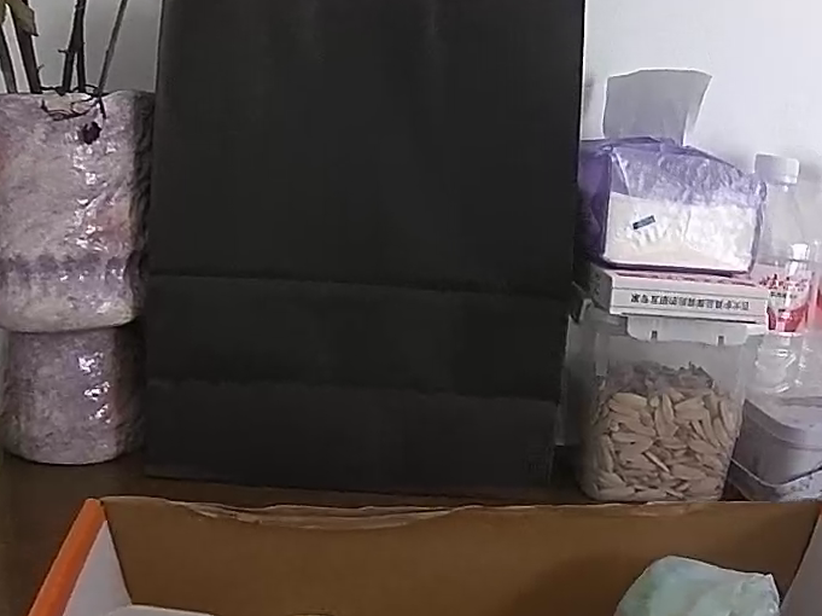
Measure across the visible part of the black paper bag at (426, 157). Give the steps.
Real size ≈ 24.6 cm
Endpoints: (154, 144), (576, 165)
Size in pixels = √((576 − 154)² + (165 − 144)²) = 423 px
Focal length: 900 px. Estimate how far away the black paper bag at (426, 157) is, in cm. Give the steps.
Depth = focal length × real size ÷ size in pixels = 900 × 24.6 ÷ 423 = 52.3 cm
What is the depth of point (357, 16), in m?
0.488
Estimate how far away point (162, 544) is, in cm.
35.8
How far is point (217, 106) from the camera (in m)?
0.505
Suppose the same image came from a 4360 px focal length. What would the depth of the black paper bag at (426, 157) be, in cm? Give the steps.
Depth = focal length × real size ÷ size in pixels = 4360 × 24.6 ÷ 423 = 253.6 cm
